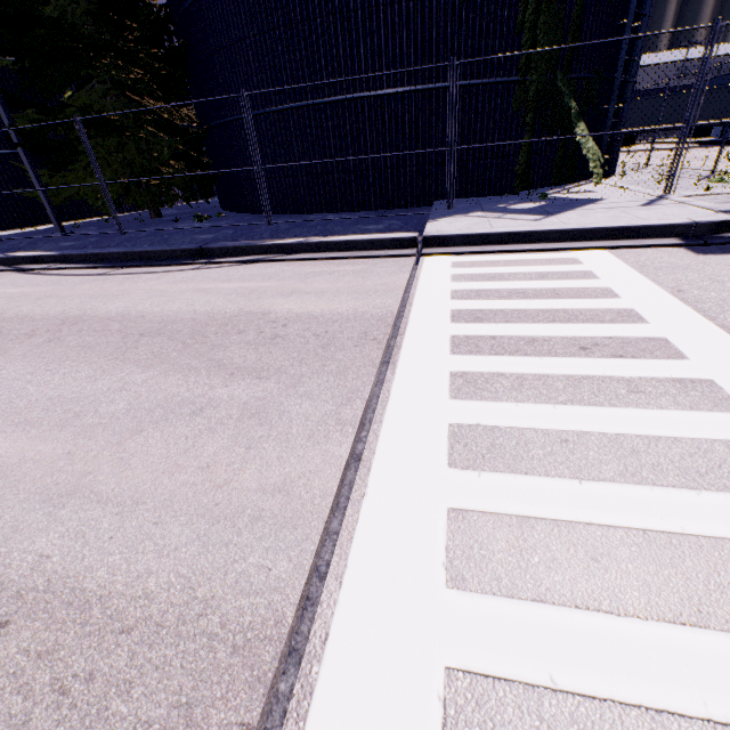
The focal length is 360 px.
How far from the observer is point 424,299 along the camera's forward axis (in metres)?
4.62

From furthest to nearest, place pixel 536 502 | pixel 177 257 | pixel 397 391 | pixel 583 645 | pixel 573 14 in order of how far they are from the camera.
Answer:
pixel 573 14
pixel 177 257
pixel 397 391
pixel 536 502
pixel 583 645

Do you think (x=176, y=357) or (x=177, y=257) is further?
(x=177, y=257)

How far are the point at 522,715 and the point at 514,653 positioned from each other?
0.58 ft

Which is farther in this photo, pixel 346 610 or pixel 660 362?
pixel 660 362

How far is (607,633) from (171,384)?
3.39m

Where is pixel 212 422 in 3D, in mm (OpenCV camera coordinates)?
(-1149, 435, 2754)

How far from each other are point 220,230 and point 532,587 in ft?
37.1

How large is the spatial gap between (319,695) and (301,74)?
12.9 metres

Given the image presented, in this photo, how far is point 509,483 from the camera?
203 cm

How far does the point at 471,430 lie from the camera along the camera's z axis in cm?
243

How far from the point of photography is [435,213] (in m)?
8.88

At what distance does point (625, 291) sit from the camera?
428 centimetres

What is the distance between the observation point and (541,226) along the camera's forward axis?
6445mm

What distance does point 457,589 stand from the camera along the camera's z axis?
1.57 meters

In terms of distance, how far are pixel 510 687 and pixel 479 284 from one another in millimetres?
4403

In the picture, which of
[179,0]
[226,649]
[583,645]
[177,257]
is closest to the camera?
[583,645]

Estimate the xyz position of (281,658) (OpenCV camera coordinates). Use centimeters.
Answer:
(-33, 114, 142)

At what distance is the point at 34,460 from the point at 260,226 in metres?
9.35

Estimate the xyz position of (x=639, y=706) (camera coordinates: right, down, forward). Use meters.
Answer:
(0.90, 1.12, 1.20)

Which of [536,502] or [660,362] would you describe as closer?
[536,502]

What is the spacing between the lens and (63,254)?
27.9ft

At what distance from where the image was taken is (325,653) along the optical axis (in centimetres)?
141
